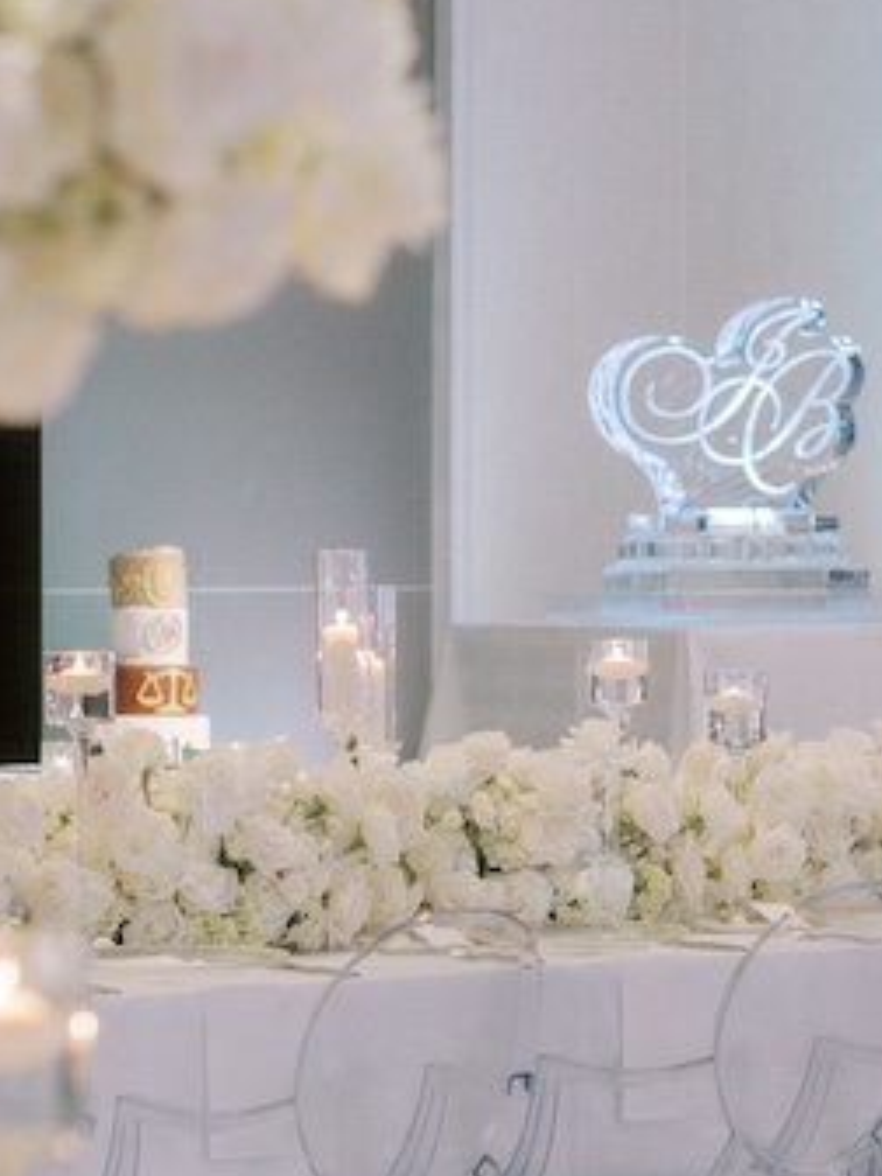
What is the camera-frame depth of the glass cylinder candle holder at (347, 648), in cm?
708.8
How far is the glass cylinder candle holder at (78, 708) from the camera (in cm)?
658.2
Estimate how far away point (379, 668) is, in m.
7.125
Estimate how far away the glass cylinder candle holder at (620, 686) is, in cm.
688.3
